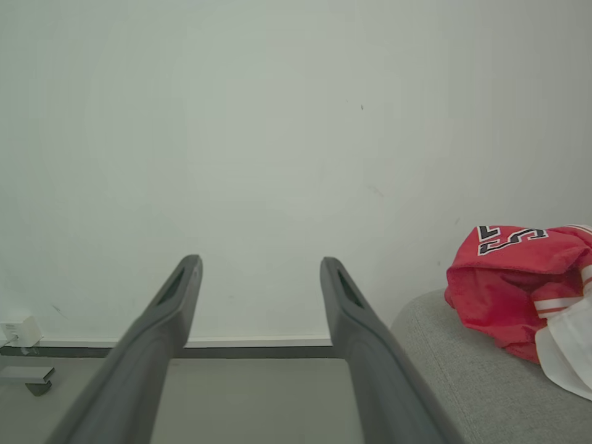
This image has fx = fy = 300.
<question>Give the range difference of the surface at x=534, y=53 relative to the surface at x=345, y=316. [meters]</question>
<answer>0.458</answer>
<question>The surface at x=150, y=114 — depth in meters?</question>
<answer>0.611</answer>
<question>Looking at this photo, what's the depth of the surface at x=233, y=246 in meters?</question>
<answer>0.690</answer>
<question>hey which is further back, the surface at x=54, y=120 or the surface at x=571, y=277</question>
<answer>surface at x=54, y=120</answer>
<question>Between the surface at x=534, y=53 and the surface at x=54, y=120, what's the distance in meters?</question>
<answer>0.930</answer>
